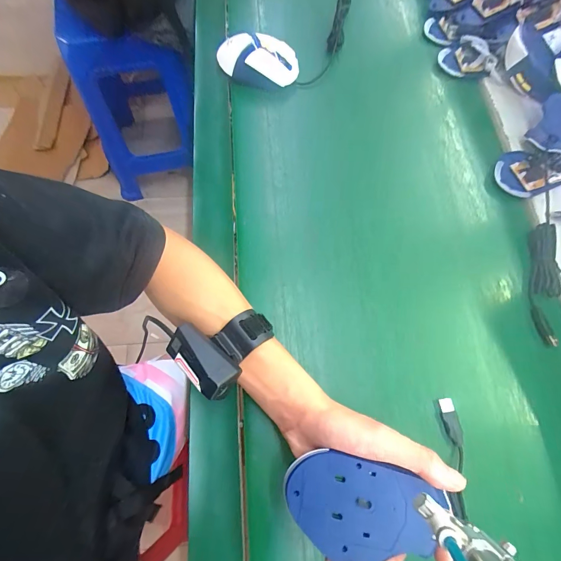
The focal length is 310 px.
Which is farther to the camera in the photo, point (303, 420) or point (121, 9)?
point (121, 9)

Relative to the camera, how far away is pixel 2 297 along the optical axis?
202mm

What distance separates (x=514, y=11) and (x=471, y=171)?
33.4 cm

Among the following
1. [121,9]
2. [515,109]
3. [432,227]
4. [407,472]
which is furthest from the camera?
[121,9]

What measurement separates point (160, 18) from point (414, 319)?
0.96 m

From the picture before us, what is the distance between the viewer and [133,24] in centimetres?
85.0

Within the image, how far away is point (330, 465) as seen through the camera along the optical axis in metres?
0.24

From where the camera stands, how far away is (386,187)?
17.68 inches

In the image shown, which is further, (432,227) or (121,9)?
(121,9)

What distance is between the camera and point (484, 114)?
528 millimetres

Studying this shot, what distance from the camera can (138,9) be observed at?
828mm

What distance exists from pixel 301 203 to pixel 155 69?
839 millimetres

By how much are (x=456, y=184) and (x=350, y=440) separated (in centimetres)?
40.2

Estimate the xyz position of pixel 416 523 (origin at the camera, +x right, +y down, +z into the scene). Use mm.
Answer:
(98, 175, 219)

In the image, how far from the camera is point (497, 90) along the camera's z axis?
55.2cm

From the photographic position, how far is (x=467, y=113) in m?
0.52

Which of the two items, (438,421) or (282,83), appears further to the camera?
(282,83)

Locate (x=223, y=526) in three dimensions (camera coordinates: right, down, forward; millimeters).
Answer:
(-54, 232, 279)

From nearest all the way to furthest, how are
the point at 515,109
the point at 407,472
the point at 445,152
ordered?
the point at 407,472 → the point at 445,152 → the point at 515,109

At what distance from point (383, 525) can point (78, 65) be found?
4.394ft

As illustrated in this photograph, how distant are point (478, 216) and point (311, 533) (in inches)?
17.26

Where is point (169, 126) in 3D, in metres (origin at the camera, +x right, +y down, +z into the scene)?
(-0.580, -0.795, 1.617)

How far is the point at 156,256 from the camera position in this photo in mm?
301
